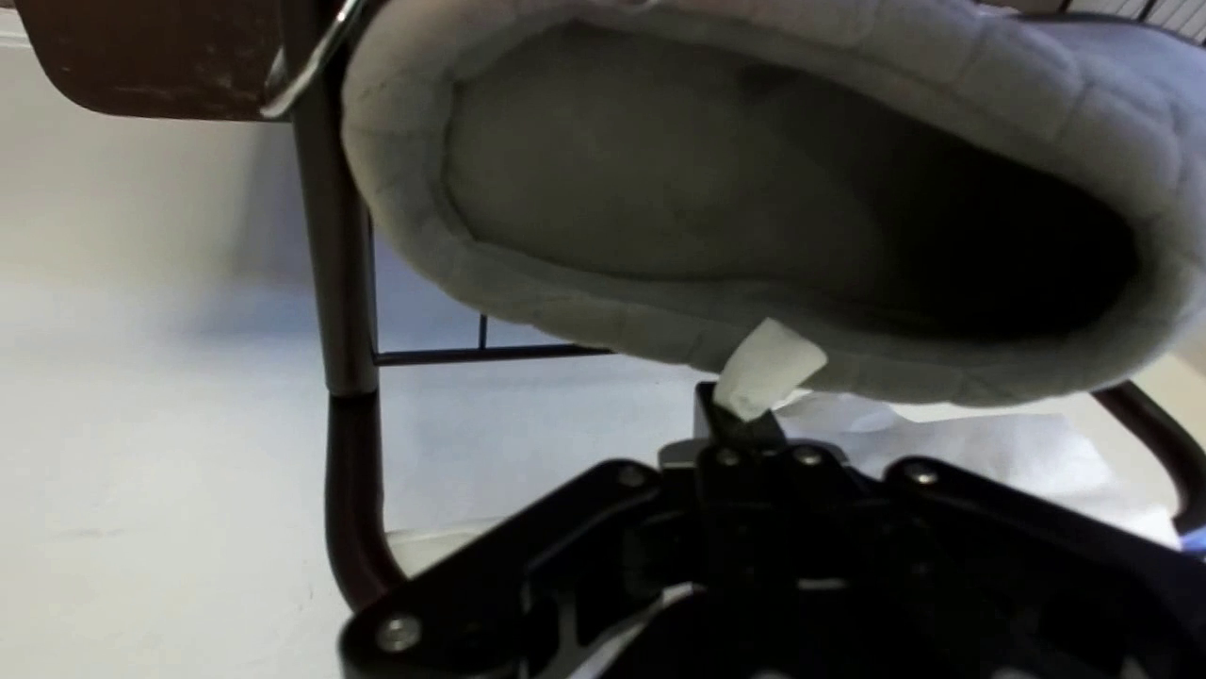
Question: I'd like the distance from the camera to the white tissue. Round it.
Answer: 15 cm.

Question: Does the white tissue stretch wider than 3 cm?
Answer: No.

